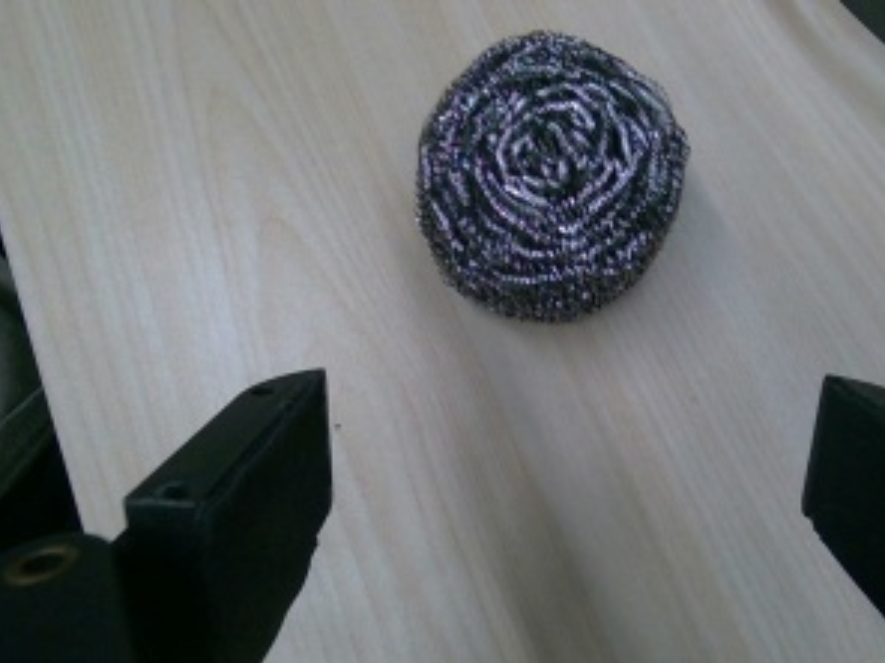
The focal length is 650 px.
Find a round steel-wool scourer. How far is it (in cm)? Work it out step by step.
Position in the image: (551, 150)
Edge pixels: (482, 304), (607, 56)
Span in the image = sqrt((607 - 482)^2 + (304 - 56)^2) = 278 px
Real span: about 5.9 cm
Depth = focal length * real span / span in the image = 650 * 5.9 / 278 = 13.8 cm
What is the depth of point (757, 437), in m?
0.155
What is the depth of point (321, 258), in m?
0.170
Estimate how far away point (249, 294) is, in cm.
16.9
